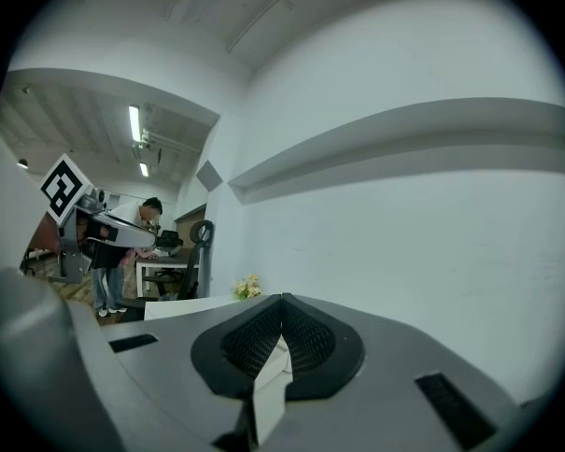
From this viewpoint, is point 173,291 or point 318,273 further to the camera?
point 173,291

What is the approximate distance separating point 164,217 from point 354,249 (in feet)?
19.805

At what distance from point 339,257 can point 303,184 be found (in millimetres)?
391

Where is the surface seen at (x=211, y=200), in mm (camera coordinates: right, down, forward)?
(-609, -221, 1126)

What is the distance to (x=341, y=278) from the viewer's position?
498 millimetres

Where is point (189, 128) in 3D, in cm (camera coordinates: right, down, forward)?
(-189.0, -198.5, 221.3)

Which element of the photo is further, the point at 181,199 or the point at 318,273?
the point at 181,199

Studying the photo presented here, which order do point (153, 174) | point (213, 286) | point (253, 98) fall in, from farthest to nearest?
1. point (153, 174)
2. point (253, 98)
3. point (213, 286)

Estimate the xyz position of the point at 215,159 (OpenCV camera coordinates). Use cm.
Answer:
(-49.7, -49.6, 93.0)

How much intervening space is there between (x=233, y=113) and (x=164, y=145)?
8.238 feet

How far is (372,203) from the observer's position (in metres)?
0.461

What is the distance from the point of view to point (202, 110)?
92.3 cm

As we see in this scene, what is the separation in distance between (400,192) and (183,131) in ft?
11.925

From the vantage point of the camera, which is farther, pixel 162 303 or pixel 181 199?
pixel 181 199

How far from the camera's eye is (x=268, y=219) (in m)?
0.846

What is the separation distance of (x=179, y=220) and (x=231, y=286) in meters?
3.792

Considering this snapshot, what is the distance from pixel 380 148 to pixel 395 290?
523mm

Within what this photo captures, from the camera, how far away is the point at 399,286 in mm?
356

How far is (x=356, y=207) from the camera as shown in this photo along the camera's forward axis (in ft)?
1.644

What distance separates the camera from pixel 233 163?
0.976m

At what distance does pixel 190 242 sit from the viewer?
2.346 metres

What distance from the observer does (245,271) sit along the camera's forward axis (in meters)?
0.940

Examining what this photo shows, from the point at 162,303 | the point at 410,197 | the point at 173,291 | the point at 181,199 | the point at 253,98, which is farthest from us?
the point at 181,199
